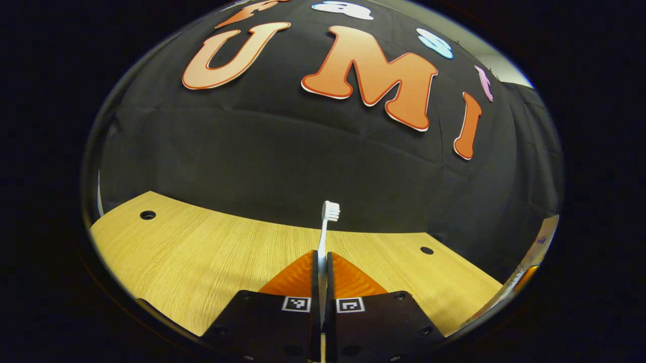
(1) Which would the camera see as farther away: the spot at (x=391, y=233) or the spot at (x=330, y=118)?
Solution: The spot at (x=391, y=233)
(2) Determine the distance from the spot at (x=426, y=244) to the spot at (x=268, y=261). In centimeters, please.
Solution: Approx. 55 centimeters
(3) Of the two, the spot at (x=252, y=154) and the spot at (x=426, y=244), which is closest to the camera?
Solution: The spot at (x=252, y=154)
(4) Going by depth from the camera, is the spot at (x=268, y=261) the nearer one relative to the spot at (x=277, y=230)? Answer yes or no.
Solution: Yes
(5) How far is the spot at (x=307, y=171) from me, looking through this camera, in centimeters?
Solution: Approx. 41 centimeters
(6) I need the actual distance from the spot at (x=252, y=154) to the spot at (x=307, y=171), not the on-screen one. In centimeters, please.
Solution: Approx. 15 centimeters
